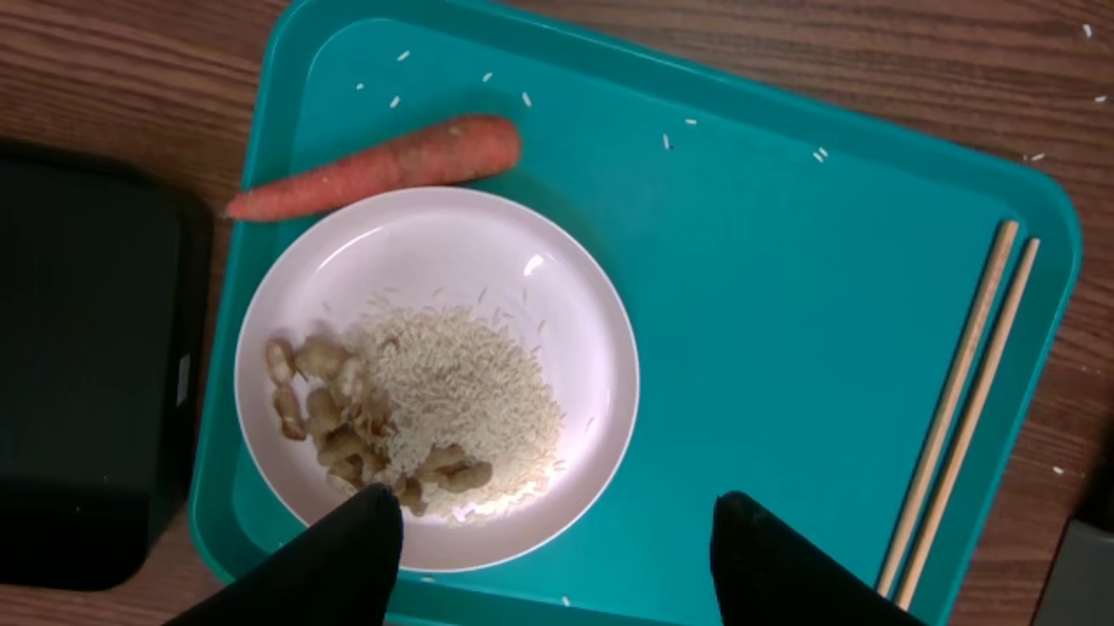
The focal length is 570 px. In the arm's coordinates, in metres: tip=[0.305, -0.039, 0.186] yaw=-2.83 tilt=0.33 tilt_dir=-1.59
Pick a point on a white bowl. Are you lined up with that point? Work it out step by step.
White bowl: at (415, 242)
Where the gripper would land: (515, 330)
Error right in the picture ~ -0.047 m
Error up in the picture ~ 0.041 m
Picture right, in the arm's axes = (cos(yaw), sin(yaw)) = (cos(-2.83), sin(-2.83)) = (-0.952, -0.307)
Picture up, in the arm's axes = (-sin(yaw), cos(yaw)) = (0.307, -0.952)
Move = error right * picture right + error up * picture up = -0.047 * (-0.952, -0.307) + 0.041 * (0.307, -0.952) = (0.057, -0.025) m
Target = tip + move = (0.305, -0.039) + (0.057, -0.025) = (0.362, -0.064) m
Distance to move = sqrt(0.057**2 + (-0.025)**2) = 0.062 m
Lined up (within 0.02 m)? 0.062 >= 0.02, so no
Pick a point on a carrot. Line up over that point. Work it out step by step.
Carrot: at (462, 150)
Where the gripper would land: (515, 330)
Error right in the picture ~ -0.023 m
Error up in the picture ~ 0.081 m
Picture right, in the arm's axes = (cos(yaw), sin(yaw)) = (cos(-2.83), sin(-2.83)) = (-0.952, -0.307)
Picture up, in the arm's axes = (-sin(yaw), cos(yaw)) = (0.307, -0.952)
Move = error right * picture right + error up * picture up = -0.023 * (-0.952, -0.307) + 0.081 * (0.307, -0.952) = (0.047, -0.070) m
Target = tip + move = (0.305, -0.039) + (0.047, -0.070) = (0.352, -0.109) m
Distance to move = sqrt(0.047**2 + (-0.070)**2) = 0.084 m
Already lined up (within 0.02 m)? 0.084 >= 0.02, so no
